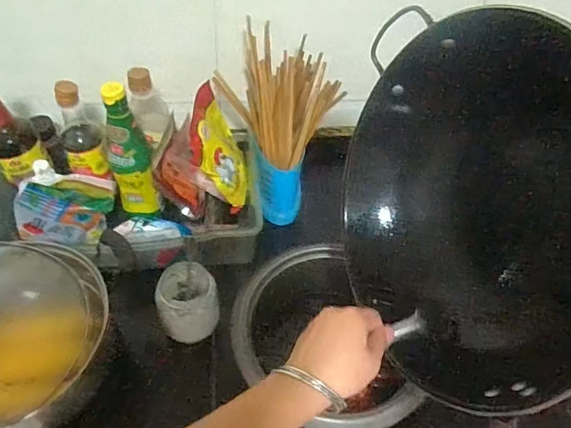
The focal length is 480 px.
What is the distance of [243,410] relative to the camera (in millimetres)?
366

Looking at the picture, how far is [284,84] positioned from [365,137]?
0.24m

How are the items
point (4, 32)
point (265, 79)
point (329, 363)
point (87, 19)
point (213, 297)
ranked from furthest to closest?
point (87, 19)
point (4, 32)
point (265, 79)
point (213, 297)
point (329, 363)

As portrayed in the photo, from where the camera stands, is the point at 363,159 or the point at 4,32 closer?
the point at 363,159

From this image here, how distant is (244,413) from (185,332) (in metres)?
0.31

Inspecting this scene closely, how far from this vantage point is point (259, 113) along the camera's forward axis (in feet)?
2.54

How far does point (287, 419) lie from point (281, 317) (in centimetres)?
32.3

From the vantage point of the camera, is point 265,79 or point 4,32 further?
point 4,32

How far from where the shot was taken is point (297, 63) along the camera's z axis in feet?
2.40

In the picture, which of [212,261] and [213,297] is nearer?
[213,297]

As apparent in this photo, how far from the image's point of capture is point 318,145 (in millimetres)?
988

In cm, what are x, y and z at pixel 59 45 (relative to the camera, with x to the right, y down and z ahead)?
(-46.1, -34.3, 97.8)

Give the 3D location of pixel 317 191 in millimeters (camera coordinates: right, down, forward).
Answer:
(67, -49, 1014)

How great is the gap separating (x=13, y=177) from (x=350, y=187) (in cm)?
51.8

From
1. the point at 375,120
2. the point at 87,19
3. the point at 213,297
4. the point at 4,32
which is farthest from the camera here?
the point at 87,19

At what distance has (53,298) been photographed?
29.58 inches

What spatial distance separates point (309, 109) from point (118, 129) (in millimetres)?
286

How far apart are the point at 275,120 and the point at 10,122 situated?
391 millimetres

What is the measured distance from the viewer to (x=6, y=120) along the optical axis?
2.273ft

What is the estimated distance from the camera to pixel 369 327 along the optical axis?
42.5 centimetres

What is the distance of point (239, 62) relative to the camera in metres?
0.85

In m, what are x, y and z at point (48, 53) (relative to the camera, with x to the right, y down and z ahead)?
(-0.477, -0.324, 0.967)

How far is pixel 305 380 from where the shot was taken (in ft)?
1.25
